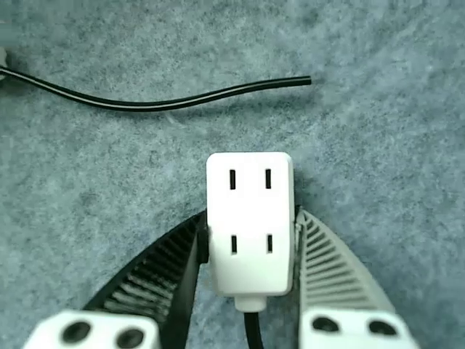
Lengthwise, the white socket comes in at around 57 millimeters.
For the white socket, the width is 30 millimeters.
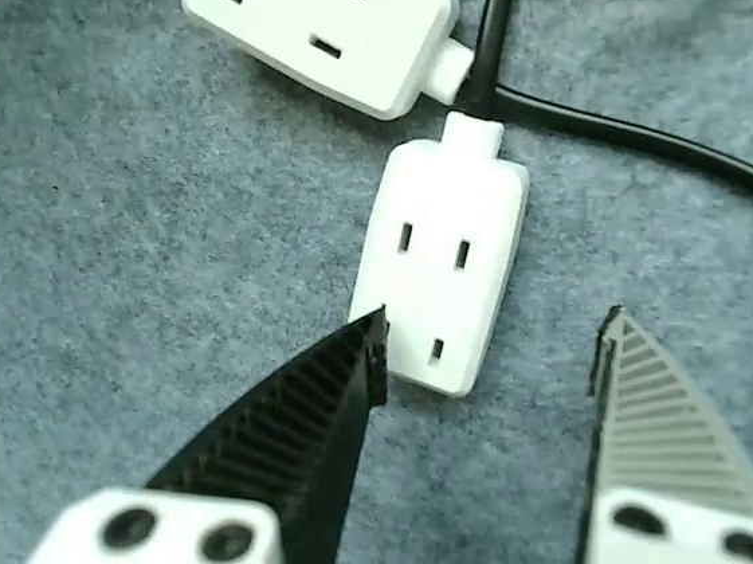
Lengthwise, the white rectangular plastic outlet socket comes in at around 60 millimeters.
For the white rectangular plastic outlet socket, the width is 33 millimeters.
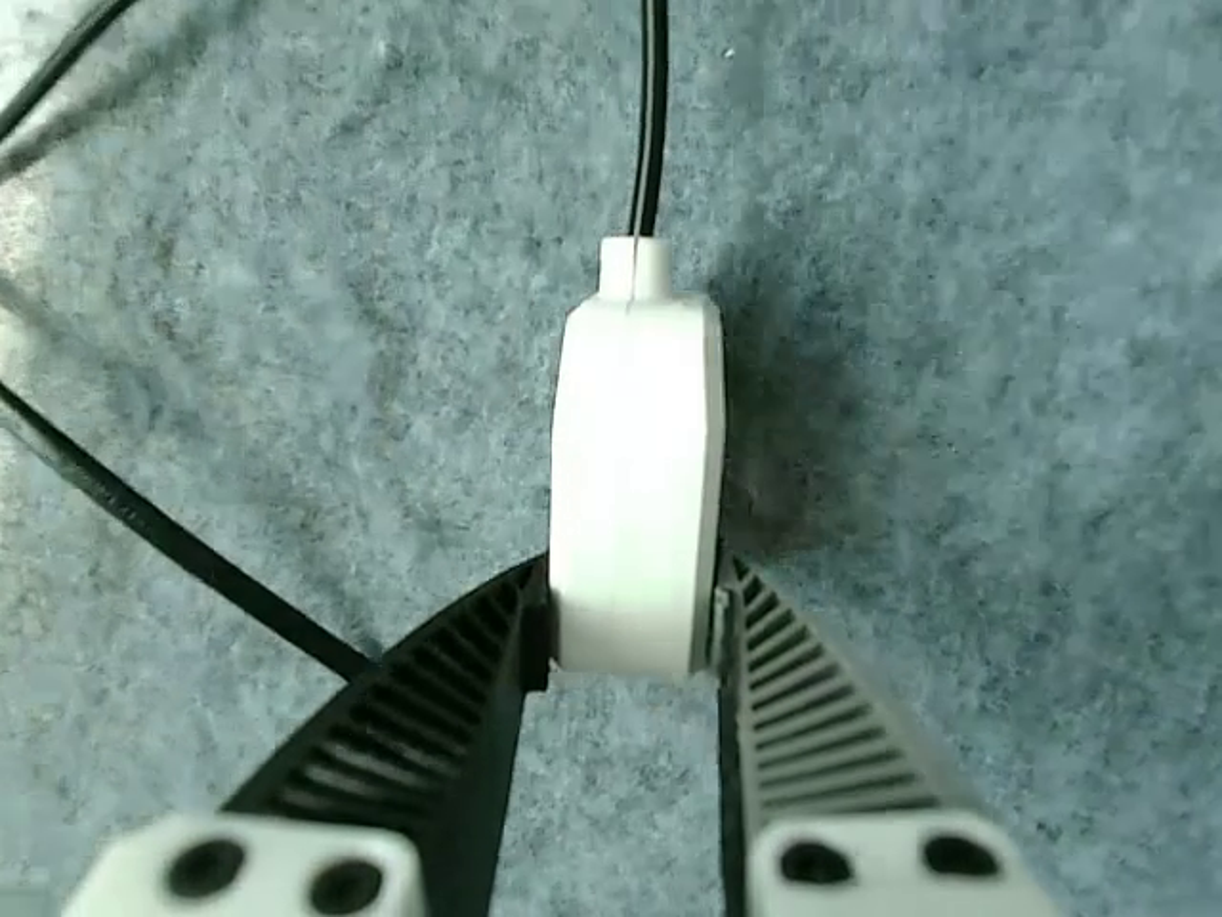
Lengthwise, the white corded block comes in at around 61 millimeters.
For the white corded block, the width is 23 millimeters.
